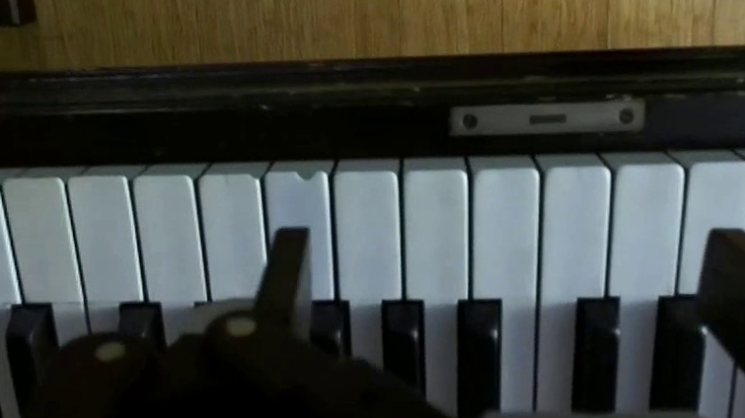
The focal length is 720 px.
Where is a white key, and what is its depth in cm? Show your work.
Pixel: (577, 174)
Opposite edges: (540, 283), (605, 283)
Apparent size = 605 - 540 = 65 px
Physical size ≈ 2.2 cm
Depth = focal length * physical size / apparent size = 720 * 2.2 / 65 = 24.4 cm
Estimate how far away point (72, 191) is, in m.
0.25
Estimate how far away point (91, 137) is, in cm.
26.6
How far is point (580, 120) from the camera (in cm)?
25.7
